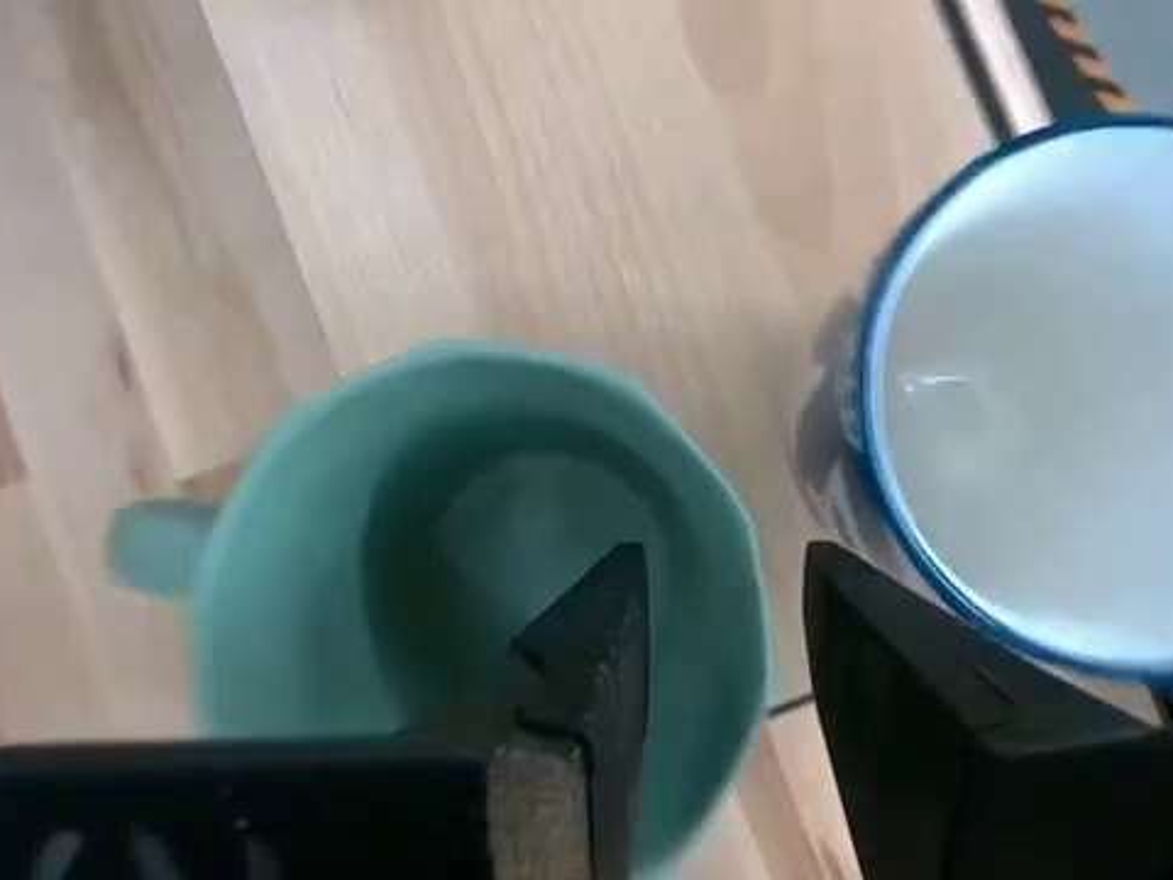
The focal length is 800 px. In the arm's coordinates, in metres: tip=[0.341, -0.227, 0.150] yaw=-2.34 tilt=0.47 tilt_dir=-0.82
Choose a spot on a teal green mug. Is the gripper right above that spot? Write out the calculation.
Teal green mug: at (423, 563)
Spot straight below the gripper: (722, 572)
Error right in the image ≈ -0.060 m
Error up in the image ≈ -0.001 m
Image right, in the arm's axes = (cos(yaw), sin(yaw)) = (cos(-2.34), sin(-2.34)) = (-0.696, -0.718)
Image up, in the arm's axes = (-sin(yaw), cos(yaw)) = (0.718, -0.696)
Move = error right * image right + error up * image up = -0.060 * (-0.696, -0.718) + (-0.001) * (0.718, -0.696) = (0.041, 0.044) m
New position = tip + move = (0.341, -0.227) + (0.041, 0.044) = (0.382, -0.183) m
Length of the move = sqrt(0.041^2 + 0.044^2) = 0.060 m
Lined up (within 0.02 m)? 0.060 >= 0.02, so no
